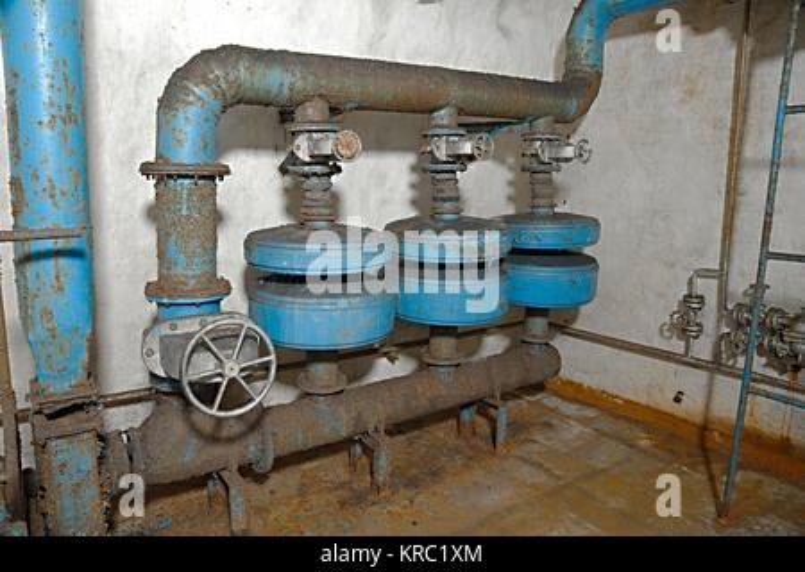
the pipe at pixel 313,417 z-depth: 12.0 feet
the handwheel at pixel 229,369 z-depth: 9.6 feet
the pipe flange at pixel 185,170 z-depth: 10.1 feet
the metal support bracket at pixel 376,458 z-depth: 12.4 feet
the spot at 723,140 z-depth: 13.9 feet
